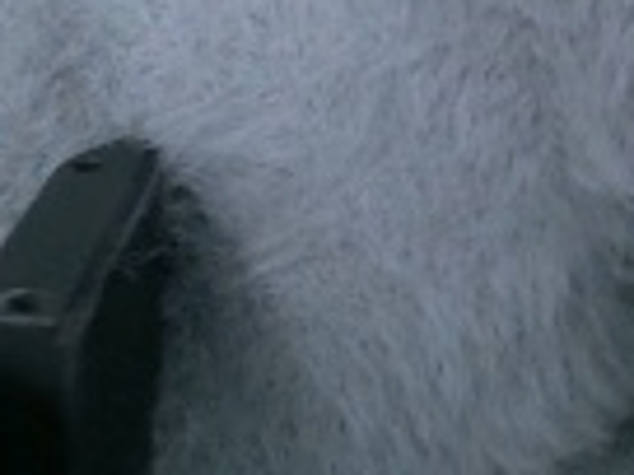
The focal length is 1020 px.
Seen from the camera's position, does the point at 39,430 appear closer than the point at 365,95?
Yes

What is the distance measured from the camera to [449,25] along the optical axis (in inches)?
3.46

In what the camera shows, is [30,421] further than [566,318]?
No

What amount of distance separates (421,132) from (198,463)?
1.35 inches

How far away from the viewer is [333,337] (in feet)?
0.290

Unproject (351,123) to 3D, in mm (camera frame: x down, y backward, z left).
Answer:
(-10, -88, -3)

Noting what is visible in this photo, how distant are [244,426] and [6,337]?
0.095 feet

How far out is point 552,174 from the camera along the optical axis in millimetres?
88

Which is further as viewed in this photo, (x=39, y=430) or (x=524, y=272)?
(x=524, y=272)

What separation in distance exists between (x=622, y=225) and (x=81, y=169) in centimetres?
4.6

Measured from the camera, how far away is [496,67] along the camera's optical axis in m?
0.088

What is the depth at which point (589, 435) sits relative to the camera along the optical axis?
0.090 m

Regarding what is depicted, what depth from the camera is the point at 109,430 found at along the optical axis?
0.074 metres

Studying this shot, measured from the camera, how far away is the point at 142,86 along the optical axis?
0.089 m

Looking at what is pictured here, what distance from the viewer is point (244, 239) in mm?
89

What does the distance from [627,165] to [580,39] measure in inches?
0.46

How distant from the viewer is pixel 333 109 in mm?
88

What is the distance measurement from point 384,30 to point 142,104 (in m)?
0.022

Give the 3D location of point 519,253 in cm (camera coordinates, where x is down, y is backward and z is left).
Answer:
(0.1, -8.8, -1.7)

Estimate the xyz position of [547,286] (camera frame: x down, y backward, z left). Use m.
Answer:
(0.004, -0.088, -0.020)
